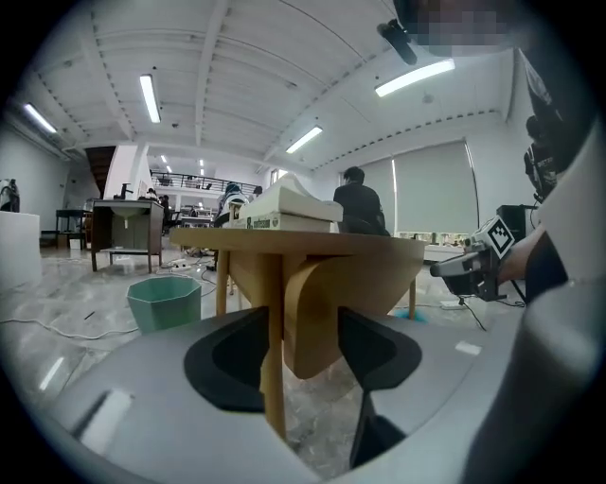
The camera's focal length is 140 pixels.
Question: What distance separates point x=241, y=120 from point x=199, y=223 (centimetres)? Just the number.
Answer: 256.9

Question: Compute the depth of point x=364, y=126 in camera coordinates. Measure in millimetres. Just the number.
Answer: 2535

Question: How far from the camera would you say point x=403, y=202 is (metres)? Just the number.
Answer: 2.872

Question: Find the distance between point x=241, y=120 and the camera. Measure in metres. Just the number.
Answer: 2.461

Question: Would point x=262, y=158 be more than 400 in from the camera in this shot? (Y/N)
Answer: N

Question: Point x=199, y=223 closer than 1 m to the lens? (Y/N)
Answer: N

